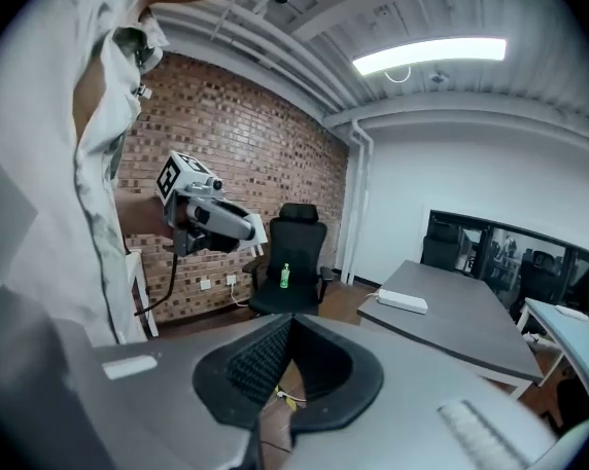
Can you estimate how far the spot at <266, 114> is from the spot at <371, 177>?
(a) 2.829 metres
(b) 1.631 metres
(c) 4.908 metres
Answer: b
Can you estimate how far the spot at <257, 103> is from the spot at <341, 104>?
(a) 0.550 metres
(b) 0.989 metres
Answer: b
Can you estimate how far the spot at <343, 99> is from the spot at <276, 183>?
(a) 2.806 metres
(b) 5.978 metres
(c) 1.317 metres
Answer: c
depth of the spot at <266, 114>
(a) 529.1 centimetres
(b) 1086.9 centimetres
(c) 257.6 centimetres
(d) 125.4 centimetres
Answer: d
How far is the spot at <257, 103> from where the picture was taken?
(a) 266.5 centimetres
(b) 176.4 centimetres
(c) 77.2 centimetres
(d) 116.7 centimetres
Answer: d
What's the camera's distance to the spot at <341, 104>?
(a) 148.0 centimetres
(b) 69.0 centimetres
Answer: a
